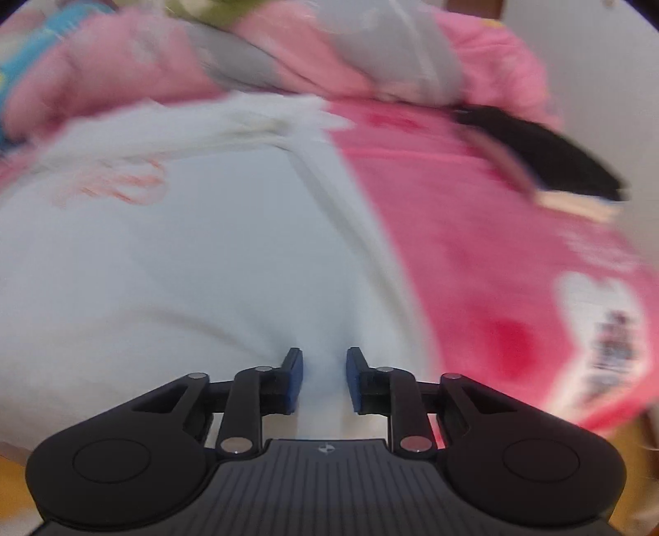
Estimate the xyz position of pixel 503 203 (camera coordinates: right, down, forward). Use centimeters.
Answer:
(23.1, -10.2, 34.7)

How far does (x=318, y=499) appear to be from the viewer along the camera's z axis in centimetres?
4.2

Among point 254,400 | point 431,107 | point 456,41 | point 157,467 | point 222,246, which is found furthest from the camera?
point 431,107

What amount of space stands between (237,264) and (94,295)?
107 mm

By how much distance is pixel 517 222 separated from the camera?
31.8 cm

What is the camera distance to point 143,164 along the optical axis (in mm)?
291

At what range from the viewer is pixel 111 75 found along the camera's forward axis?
14.97 inches

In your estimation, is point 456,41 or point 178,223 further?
point 456,41

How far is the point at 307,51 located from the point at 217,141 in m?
0.288

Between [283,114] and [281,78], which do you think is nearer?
[283,114]

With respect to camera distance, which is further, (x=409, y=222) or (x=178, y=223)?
(x=409, y=222)

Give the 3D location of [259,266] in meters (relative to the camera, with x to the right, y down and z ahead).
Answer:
(-0.045, -0.011, 0.203)

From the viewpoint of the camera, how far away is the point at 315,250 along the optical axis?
0.715ft

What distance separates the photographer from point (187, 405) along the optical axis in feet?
0.226

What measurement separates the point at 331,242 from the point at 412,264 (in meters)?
0.066

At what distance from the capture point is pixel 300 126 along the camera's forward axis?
36.7cm

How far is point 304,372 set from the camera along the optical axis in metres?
0.146

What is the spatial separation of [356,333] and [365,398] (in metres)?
0.088

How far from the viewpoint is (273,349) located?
6.61 inches

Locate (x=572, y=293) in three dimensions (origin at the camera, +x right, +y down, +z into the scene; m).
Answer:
(0.250, 0.011, 0.240)

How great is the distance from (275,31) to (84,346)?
558mm

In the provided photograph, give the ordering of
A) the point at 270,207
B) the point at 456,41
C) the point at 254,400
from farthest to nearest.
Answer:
the point at 456,41, the point at 270,207, the point at 254,400

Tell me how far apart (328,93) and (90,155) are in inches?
17.06
